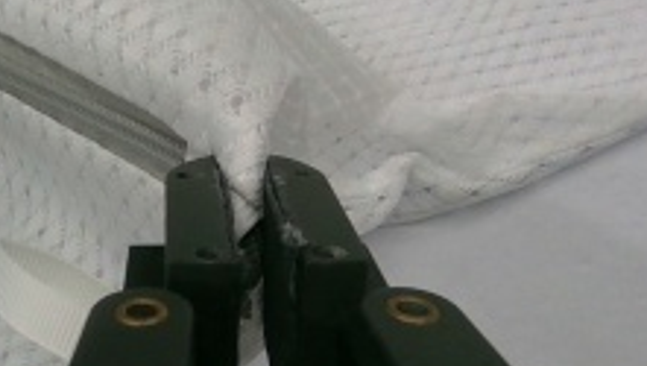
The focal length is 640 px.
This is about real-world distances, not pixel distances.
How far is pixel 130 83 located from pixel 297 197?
5.1 cm

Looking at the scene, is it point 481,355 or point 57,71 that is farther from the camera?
point 57,71

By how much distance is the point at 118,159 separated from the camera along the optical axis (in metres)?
0.133

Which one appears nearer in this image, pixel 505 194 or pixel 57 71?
pixel 57 71

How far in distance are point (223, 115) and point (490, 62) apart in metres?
0.110

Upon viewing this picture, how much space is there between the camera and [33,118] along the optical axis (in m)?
0.142

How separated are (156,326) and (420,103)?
0.454 feet

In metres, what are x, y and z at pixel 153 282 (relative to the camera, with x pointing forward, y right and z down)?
(0.082, -0.023, 0.013)

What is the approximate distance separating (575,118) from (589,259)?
39mm

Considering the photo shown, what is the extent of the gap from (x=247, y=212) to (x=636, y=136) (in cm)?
13.0

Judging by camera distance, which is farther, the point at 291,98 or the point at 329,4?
the point at 329,4

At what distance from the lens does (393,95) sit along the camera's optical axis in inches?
7.50

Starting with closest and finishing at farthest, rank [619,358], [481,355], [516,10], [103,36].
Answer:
[481,355]
[103,36]
[619,358]
[516,10]

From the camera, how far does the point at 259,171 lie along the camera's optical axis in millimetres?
106

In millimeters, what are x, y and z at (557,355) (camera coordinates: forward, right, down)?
(167, 56, 42)

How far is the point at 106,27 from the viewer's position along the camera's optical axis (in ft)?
0.405

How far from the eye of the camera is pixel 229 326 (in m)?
0.076

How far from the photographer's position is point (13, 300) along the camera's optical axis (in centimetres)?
14.2

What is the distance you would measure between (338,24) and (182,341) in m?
0.162

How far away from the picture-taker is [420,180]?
0.181m

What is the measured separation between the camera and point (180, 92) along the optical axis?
118 mm

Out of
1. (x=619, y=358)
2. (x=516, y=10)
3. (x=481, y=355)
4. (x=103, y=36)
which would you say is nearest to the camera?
(x=481, y=355)

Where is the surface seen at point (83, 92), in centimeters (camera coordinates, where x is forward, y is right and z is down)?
(13.2, -5.2, -2.0)
